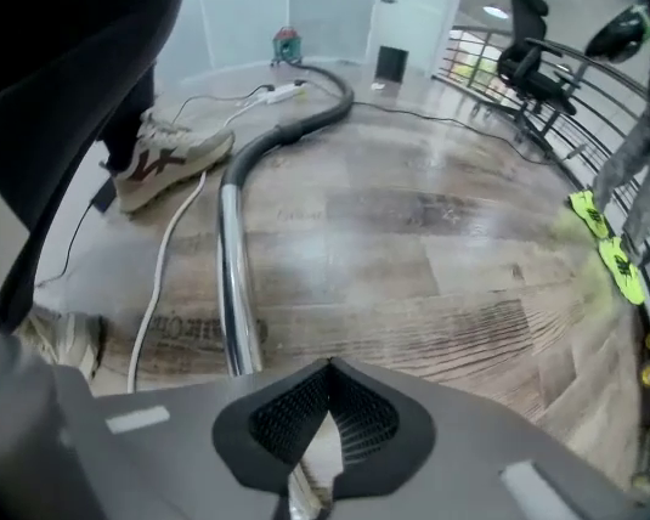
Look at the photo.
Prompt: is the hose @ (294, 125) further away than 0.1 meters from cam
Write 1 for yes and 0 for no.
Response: 1

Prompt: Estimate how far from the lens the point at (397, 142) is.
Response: About 0.40 meters from the camera.

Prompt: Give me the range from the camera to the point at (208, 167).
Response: 0.32 meters from the camera.

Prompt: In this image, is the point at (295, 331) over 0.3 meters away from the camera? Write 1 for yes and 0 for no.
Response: 0

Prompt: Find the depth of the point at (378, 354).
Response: That's 0.17 meters.

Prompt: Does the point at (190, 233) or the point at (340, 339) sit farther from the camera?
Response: That's the point at (190, 233).

